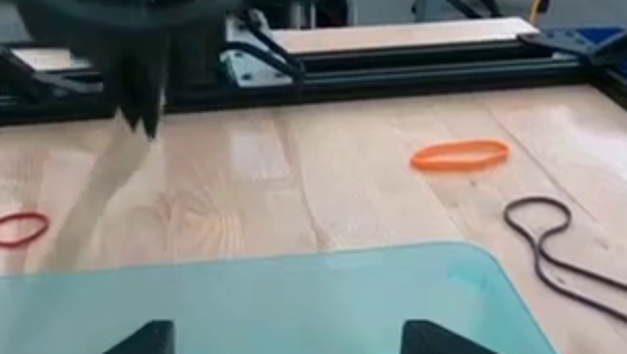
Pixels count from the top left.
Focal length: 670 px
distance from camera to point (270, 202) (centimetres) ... 46.6
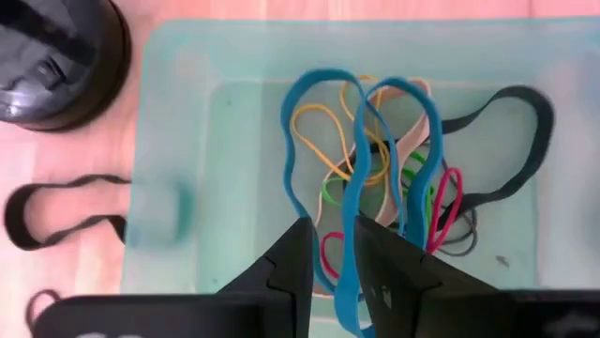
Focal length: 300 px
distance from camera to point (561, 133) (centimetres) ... 19.9
